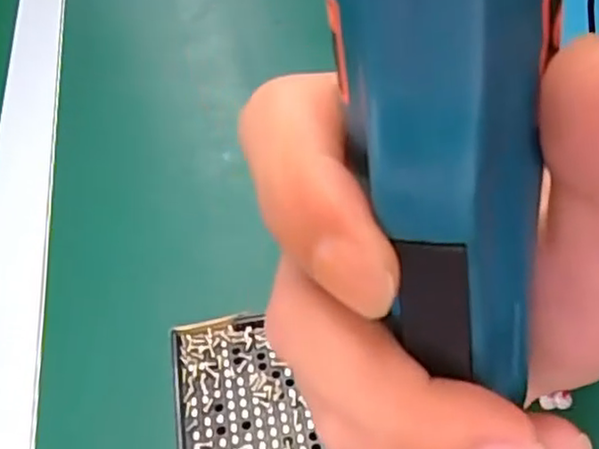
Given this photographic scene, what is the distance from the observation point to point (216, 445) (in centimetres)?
31.5

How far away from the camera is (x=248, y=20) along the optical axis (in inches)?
22.97

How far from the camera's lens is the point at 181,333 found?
13.75 inches

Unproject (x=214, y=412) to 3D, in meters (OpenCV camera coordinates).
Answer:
(-0.041, 0.090, 0.326)

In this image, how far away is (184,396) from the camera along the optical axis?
13.08 inches

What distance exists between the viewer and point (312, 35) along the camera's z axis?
0.582 m

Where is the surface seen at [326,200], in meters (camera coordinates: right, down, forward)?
(0.004, -0.004, 0.105)

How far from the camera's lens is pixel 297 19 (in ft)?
1.935

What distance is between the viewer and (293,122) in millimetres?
114

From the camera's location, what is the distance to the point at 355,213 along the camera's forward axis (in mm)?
104

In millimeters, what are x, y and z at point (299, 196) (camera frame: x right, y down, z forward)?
(0, -5, 108)

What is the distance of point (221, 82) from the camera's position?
0.535 metres
